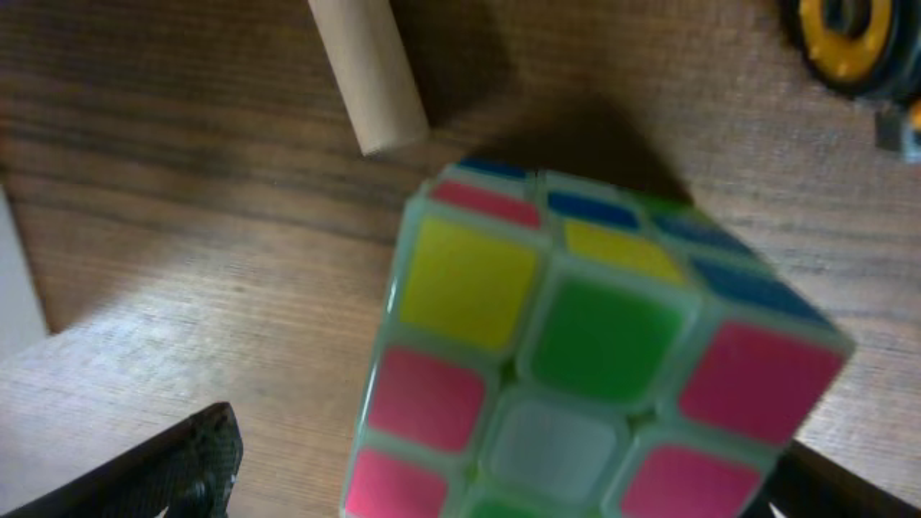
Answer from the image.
Copying the photo's arrangement of the multicoloured puzzle cube at 606,367 and the pale wooden dowel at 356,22 onto a shelf, which side would the pale wooden dowel occupy, right or left?
Left.
Suppose something hits the pale wooden dowel on the side opposite the multicoloured puzzle cube at 606,367. Does the pale wooden dowel move right or left in the image?
Right.
If a second camera were placed far out along the first camera's view direction, facing back at it, which object would it see as more distant, the multicoloured puzzle cube at 606,367 or the pale wooden dowel?
The multicoloured puzzle cube.
